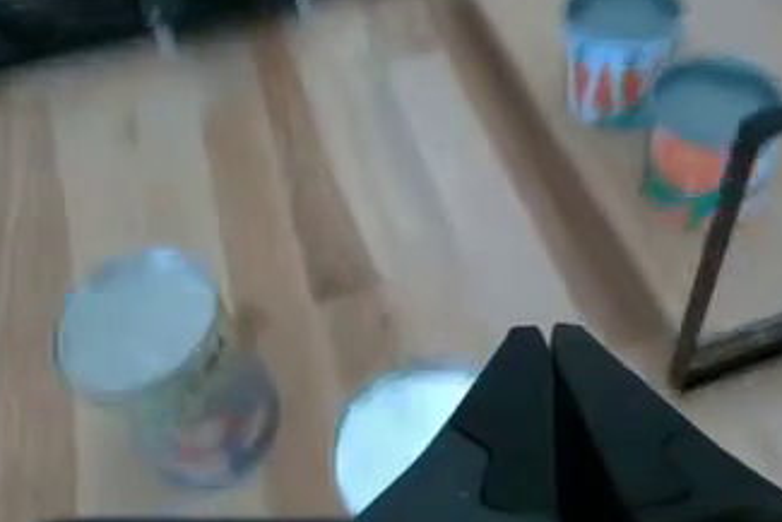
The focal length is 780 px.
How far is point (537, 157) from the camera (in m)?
0.488
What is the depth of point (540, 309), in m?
0.417
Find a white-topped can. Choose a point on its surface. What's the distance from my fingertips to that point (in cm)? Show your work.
Where the fingertips would meet: at (536, 365), depth: about 10.9 cm
White-topped can: at (152, 362), depth: about 30.4 cm
Forward = object depth - fingertip depth = 30.4 - 10.9 = 19.5 cm
Right of the fingertips: about -13.0 cm
Down from the fingertips: about 3.2 cm
Distance = sqrt(forward^2 + right^2 + down^2) = sqrt(19.5^2 + (-13.0)^2 + 3.2^2) = 23.7 cm
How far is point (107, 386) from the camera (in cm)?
29.9
